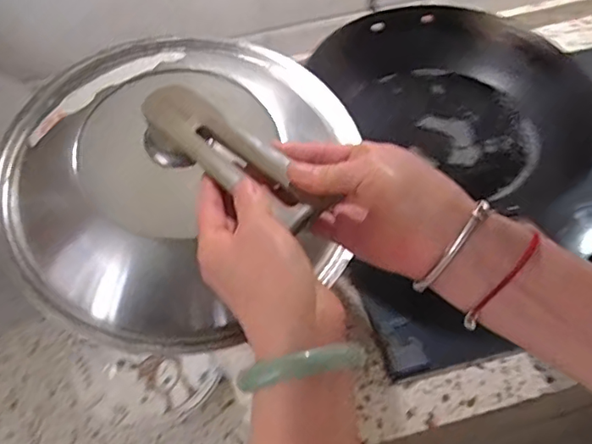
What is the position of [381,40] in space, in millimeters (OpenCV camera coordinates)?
(117, -249, 761)

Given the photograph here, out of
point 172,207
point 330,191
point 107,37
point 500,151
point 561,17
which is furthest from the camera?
point 561,17

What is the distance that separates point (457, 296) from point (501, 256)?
0.115 ft

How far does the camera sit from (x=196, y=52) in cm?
55.6

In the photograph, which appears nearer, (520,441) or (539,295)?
(539,295)

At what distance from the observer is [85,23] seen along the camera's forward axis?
0.775m

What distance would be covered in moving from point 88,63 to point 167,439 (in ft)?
1.321

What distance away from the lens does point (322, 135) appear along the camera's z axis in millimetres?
528

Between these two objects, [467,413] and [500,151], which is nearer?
[467,413]

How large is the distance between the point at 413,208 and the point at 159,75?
27.4cm

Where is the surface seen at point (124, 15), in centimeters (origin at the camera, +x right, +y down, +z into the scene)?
(-24.5, -29.3, 77.3)

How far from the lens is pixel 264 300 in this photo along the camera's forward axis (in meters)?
0.273

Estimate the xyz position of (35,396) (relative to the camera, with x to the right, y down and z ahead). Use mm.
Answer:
(-303, 203, 627)

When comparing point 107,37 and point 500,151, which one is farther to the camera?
point 107,37

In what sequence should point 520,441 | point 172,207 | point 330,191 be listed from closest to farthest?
1. point 330,191
2. point 172,207
3. point 520,441

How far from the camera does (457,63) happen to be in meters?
0.767

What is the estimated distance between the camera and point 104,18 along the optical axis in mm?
773

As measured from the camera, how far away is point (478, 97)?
29.91 inches

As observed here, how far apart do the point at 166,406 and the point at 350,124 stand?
1.196 feet

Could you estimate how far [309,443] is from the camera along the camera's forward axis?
0.259 m

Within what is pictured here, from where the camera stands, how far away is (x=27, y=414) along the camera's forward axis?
2.024 feet

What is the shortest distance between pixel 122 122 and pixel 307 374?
1.021 feet

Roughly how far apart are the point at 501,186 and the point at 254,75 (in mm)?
330
